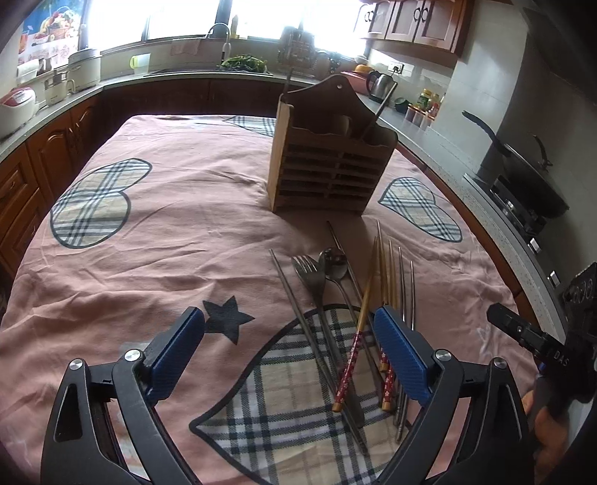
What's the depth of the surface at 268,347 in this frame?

178 millimetres or so.

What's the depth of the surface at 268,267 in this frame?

232 millimetres or so.

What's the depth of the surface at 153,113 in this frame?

1037 millimetres or so.

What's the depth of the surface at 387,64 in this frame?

1289 millimetres or so.

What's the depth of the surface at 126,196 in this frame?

258 millimetres or so.

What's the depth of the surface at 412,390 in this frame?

64 millimetres or so.

